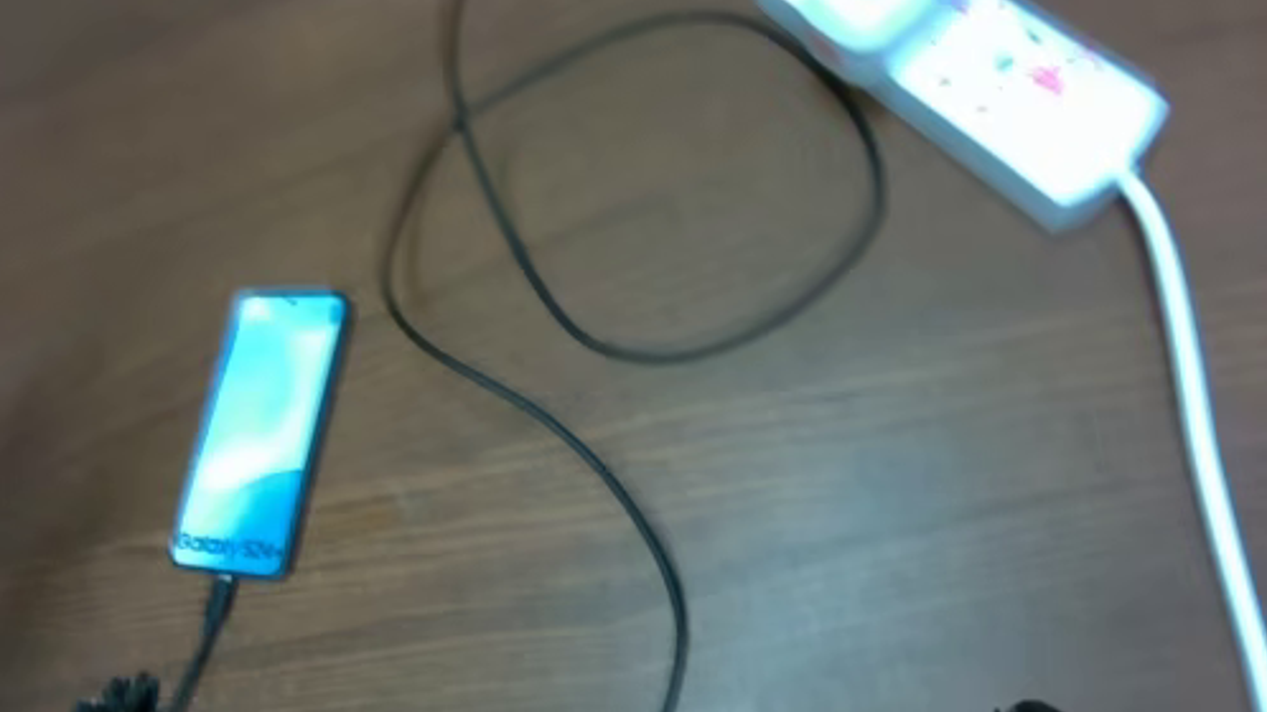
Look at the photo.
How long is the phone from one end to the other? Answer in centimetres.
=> ~16.2 centimeters
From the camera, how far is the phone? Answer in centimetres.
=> ~43.1 centimeters
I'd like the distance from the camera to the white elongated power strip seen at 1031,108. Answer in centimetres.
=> ~34.7 centimeters
